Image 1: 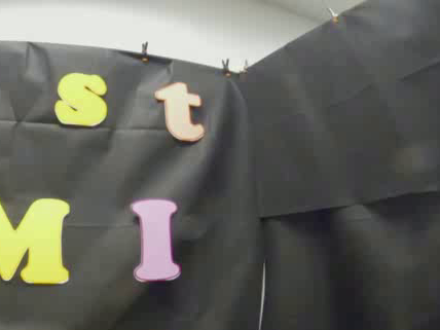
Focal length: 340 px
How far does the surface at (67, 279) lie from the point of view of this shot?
Roughly 0.839 m from the viewpoint.

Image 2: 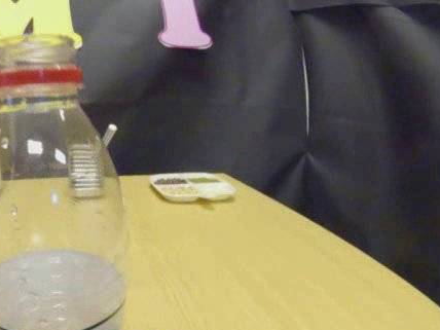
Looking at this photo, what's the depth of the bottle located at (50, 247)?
Close to 0.094 m.

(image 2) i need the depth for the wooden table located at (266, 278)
0.360 m, roughly.

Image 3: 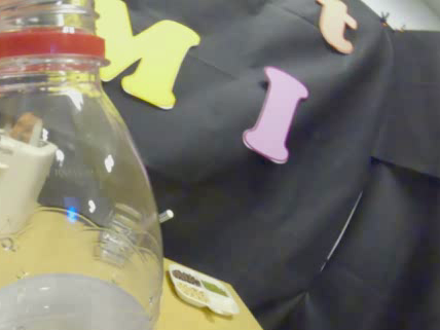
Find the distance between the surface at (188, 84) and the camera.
Close to 0.851 m.

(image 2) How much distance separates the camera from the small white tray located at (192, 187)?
Its depth is about 0.620 m.

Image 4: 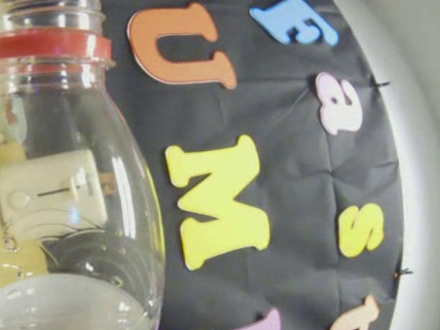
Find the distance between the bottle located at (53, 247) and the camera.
Somewhere near 0.062 m.

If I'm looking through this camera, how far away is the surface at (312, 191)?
The surface at (312, 191) sits about 1.097 m away.

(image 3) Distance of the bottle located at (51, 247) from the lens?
Depth: 0.063 m.

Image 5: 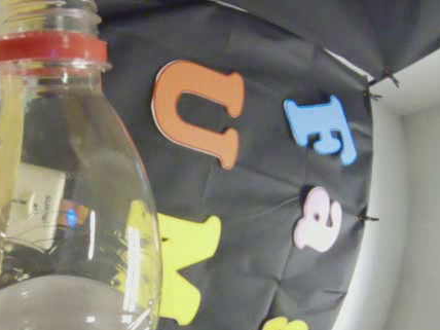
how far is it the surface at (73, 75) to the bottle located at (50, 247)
I get 0.049 m.

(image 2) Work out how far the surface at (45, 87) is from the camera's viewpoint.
About 0.099 m from the camera.

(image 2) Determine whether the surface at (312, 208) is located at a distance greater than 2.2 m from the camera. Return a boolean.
false

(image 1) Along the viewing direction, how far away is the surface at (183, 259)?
1.044 m or so.

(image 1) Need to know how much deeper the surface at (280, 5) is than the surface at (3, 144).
About 1.375 m further away.

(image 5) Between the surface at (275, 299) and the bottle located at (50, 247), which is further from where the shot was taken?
I think the surface at (275, 299).

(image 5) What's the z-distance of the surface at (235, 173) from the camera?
The camera is 1.046 m from the surface at (235, 173).

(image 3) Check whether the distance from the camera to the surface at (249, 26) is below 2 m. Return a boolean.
true

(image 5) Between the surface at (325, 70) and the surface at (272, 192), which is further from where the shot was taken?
The surface at (325, 70) is further.

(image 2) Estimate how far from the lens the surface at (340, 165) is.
Estimated at 0.968 m.

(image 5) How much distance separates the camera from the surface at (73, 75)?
0.077 m or so.

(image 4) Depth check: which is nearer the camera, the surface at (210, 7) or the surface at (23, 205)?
The surface at (23, 205) is closer.

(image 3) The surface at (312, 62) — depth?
Roughly 1.023 m.

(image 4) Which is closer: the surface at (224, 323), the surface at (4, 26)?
The surface at (4, 26) is nearer the lens.

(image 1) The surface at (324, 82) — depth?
Its depth is about 1.170 m.

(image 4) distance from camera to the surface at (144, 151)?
Close to 0.833 m.

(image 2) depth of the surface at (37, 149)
Approximately 0.094 m.

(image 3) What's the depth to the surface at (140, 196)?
I'd estimate 0.082 m.

